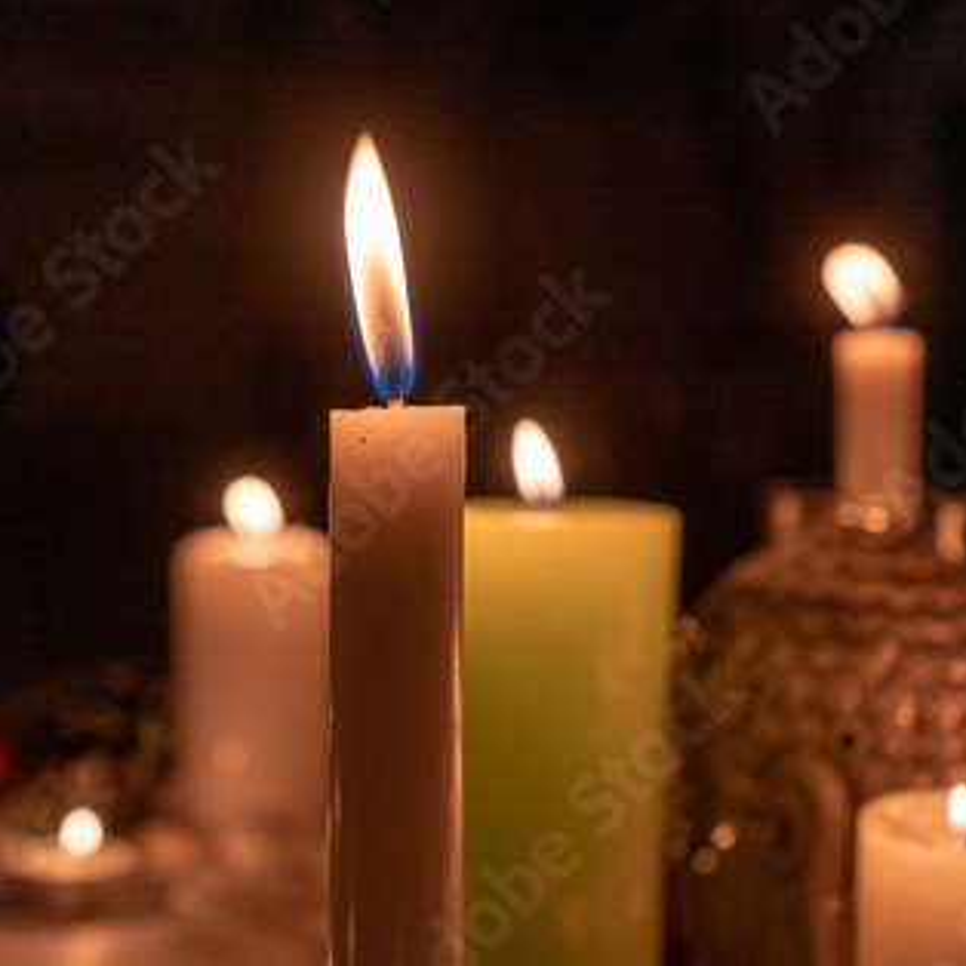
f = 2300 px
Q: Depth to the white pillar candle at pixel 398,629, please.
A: 444 mm.
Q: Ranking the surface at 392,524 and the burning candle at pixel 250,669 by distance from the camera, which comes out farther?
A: The burning candle at pixel 250,669.
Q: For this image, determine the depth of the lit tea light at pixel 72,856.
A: 633 mm.
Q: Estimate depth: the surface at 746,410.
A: 958 mm.
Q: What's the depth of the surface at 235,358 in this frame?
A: 952 mm.
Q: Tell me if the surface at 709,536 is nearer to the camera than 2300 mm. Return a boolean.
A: True
